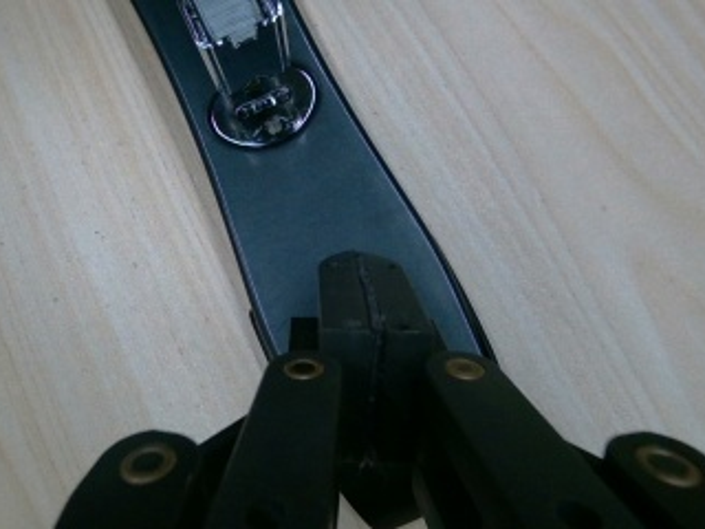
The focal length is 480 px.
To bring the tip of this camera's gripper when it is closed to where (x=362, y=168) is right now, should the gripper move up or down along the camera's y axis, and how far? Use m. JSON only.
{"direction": "up", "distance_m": 0.030}

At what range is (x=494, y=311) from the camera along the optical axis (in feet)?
0.425

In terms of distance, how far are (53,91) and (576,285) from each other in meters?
0.160

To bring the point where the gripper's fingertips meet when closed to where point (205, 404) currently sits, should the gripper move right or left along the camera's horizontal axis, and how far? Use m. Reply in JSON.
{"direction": "left", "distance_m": 0.038}

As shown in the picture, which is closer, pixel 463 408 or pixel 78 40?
pixel 463 408

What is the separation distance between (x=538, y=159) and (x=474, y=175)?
1.8 cm

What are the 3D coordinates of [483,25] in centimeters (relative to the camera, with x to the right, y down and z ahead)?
(3.8, -7.1, 14.4)

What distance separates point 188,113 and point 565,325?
113mm

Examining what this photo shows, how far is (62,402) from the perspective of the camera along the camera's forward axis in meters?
0.122

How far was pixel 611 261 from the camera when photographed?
0.436ft

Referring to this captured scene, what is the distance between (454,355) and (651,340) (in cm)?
8.2

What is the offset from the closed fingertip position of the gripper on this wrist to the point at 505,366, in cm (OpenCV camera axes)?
(4.0, 2.0, 1.5)

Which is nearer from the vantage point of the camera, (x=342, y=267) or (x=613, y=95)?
(x=342, y=267)

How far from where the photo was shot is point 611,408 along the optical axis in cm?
12.6

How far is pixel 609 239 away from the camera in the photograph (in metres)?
0.134

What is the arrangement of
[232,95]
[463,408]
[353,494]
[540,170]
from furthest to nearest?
[540,170], [232,95], [353,494], [463,408]

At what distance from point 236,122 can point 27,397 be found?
9.3cm

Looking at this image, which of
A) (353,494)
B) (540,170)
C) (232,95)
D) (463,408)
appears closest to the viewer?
(463,408)

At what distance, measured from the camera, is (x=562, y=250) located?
0.133 metres

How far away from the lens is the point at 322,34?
142 mm

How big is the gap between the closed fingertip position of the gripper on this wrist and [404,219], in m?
0.022

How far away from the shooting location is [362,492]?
0.089 metres

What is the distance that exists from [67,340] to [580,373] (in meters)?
0.137

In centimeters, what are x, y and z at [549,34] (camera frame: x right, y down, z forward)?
(5.7, -6.7, 14.4)

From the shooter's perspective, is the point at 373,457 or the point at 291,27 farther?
the point at 291,27

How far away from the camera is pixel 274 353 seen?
0.310ft

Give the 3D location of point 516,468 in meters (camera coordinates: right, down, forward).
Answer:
(0.017, 0.022, 0.052)
